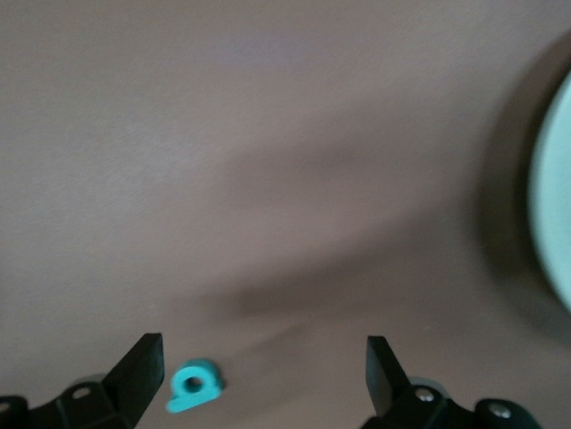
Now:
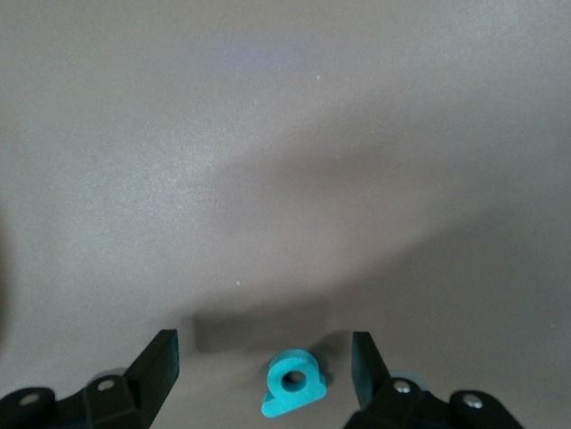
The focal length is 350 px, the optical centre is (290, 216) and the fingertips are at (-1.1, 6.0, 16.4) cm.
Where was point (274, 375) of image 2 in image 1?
[177, 380]
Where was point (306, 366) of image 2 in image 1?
[204, 373]
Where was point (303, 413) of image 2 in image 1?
[199, 410]
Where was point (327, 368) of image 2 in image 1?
[223, 374]
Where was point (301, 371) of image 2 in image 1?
[200, 377]
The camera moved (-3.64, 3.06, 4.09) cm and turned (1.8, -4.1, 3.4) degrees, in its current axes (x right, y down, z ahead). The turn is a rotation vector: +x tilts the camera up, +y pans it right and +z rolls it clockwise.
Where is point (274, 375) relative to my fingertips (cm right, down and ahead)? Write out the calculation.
In image 1: (177, 380)
Lens distortion: small
With the camera's turn undone = (177, 380) rotated by (-1.8, 4.1, -3.4) degrees = (213, 396)
Disparity in x = 213 - 274 = -61 px
Pixels from centre = 213 - 290 = -77 px
Depth = (focal length * move right - pixels from centre * move ahead) / disparity = (350 * (-3.64) - (-77) * 4.09) / (-61) = (-1274 - (-314.93)) / (-61) = -959.07 / (-61) = 15.7 cm
Right of the camera = (x - centre x) * depth / focal length = (274 - 290) * 15.7 / 350 = -0.7 cm
Down from the camera = (y - centre y) * depth / focal length = (375 - 216) * 15.7 / 350 = 7.1 cm
From the fingertips = (right, down, depth) - fingertips = (-0.7, 7.1, 15.7) - (-1.1, 6.0, 16.4) = (0.4, 1.1, -0.7) cm
Between the fingers? maybe
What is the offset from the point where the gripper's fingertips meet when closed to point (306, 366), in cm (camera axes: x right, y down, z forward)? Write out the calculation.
In image 1: (204, 373)
Lens distortion: small
With the camera's turn undone = (204, 373) rotated by (-1.8, 4.1, -3.4) degrees = (239, 388)
Disparity in x = 239 - 306 = -67 px
Pixels from centre = 239 - 290 = -51 px
Depth = (focal length * move right - pixels from centre * move ahead) / disparity = (350 * (-3.64) - (-51) * 4.09) / (-67) = (-1274 - (-208.59)) / (-67) = -1065.41 / (-67) = 15.9 cm
Right of the camera = (x - centre x) * depth / focal length = (306 - 290) * 15.9 / 350 = 0.7 cm
Down from the camera = (y - centre y) * depth / focal length = (366 - 216) * 15.9 / 350 = 6.8 cm
From the fingertips = (right, down, depth) - fingertips = (0.7, 6.8, 15.9) - (-1.1, 6.0, 16.4) = (1.8, 0.8, -0.5) cm
Between the fingers? yes
